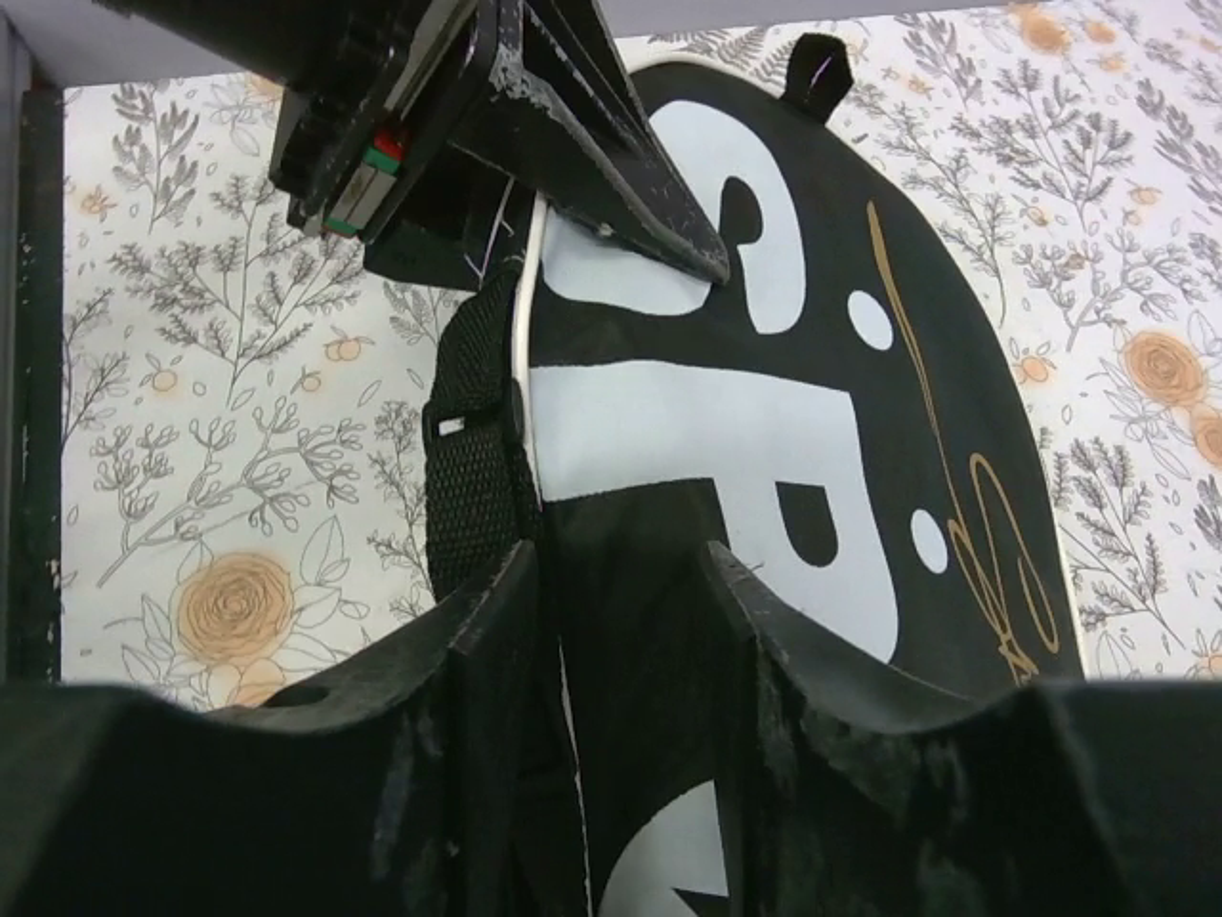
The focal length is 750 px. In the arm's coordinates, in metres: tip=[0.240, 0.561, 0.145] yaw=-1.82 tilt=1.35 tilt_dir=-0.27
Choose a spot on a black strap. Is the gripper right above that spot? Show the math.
Black strap: pixel (482, 505)
Spot straight below the gripper: (609, 566)
Offset right in the image ~ -0.025 m
Offset up in the image ~ 0.010 m
Image right, in the arm's axes = (cos(yaw), sin(yaw)) = (cos(-1.82), sin(-1.82)) = (-0.247, -0.969)
Image up, in the arm's axes = (-sin(yaw), cos(yaw)) = (0.969, -0.247)
Move = offset right * image right + offset up * image up = -0.025 * (-0.247, -0.969) + 0.010 * (0.969, -0.247) = (0.016, 0.022) m
Goal = tip + move = (0.240, 0.561) + (0.016, 0.022) = (0.256, 0.583) m
Length of the move = sqrt(0.016**2 + 0.022**2) = 0.027 m
Lined up (within 0.02 m)? 0.027 >= 0.02, so no
